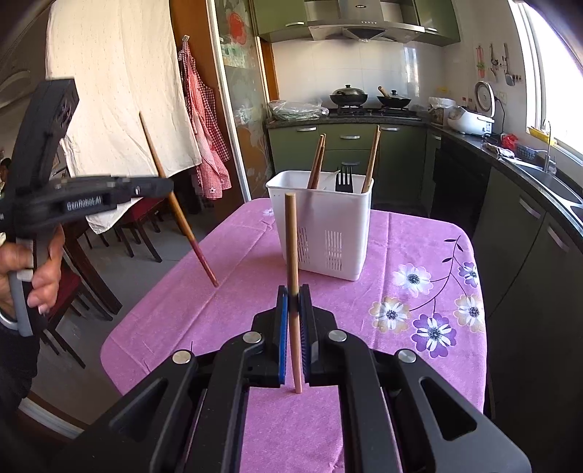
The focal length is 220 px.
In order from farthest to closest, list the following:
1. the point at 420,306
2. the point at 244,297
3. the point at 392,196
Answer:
the point at 392,196
the point at 244,297
the point at 420,306

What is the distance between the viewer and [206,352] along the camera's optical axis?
27.4 cm

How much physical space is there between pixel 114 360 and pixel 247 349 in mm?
373

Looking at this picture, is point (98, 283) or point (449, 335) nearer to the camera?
point (449, 335)

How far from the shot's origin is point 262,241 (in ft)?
1.55

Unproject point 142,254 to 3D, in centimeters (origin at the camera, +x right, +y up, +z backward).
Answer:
(-136.3, -13.7, -176.4)

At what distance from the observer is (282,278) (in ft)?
1.23

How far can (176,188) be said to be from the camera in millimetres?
2153

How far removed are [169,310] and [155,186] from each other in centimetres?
26.3

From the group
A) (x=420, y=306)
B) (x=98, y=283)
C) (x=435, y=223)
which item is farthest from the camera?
(x=98, y=283)

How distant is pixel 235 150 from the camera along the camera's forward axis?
1.19 metres

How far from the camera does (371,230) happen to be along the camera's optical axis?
1.466ft

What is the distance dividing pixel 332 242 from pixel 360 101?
171.8 centimetres

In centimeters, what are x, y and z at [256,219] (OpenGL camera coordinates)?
(-8.1, 5.2, -55.1)

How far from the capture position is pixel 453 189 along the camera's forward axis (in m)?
1.03

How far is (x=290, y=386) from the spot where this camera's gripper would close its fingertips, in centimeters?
16.7

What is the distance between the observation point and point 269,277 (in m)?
0.38

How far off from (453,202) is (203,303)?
135.5cm

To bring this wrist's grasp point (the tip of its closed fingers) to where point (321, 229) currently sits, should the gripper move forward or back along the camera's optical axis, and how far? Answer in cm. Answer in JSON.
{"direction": "forward", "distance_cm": 17.8}

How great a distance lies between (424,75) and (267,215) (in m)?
2.21

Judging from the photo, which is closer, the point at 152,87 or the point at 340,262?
the point at 340,262

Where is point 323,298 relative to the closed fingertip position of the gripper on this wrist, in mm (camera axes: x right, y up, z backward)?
(51, -52, -199)

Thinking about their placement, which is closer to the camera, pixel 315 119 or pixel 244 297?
pixel 244 297

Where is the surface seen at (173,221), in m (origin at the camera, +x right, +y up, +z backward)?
(-1.255, 0.207, -2.203)

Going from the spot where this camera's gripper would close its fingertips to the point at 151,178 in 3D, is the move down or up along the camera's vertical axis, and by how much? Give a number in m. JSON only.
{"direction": "up", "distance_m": 0.089}

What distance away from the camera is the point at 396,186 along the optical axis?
169.8 cm

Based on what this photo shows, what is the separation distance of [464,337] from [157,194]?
0.40m
